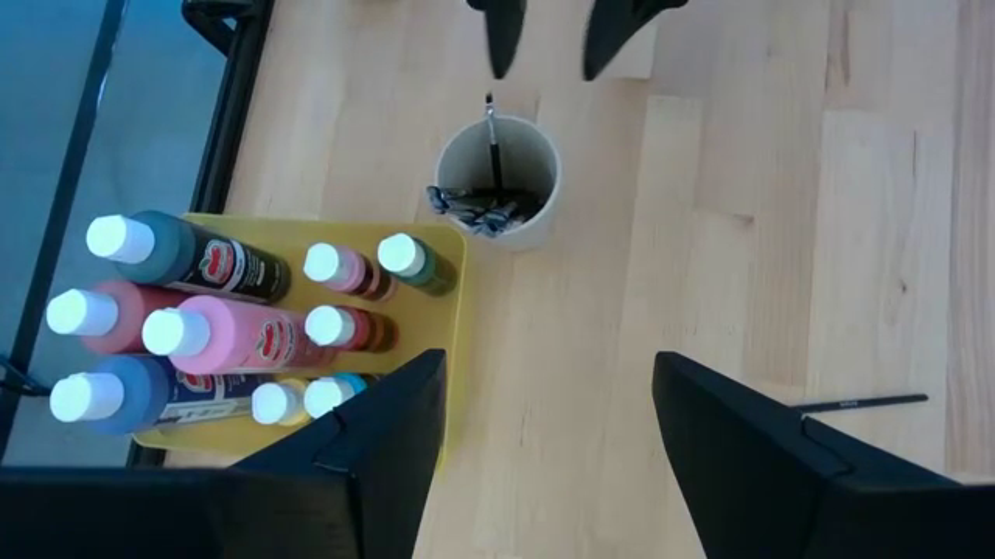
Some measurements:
<question>If the round cup were moved to the other side of the paint bottles at (233, 336), which way would it travel in the picture, right or left?</question>
<answer>Left.</answer>
<question>Reading the image from its top edge downward, does the round cup come after the paint bottles at (233, 336)?</question>
<answer>No.</answer>
<question>Would moving the gripper rightward in the image take it from the round cup toward the paint bottles at (233, 336)?</question>
<answer>No.</answer>
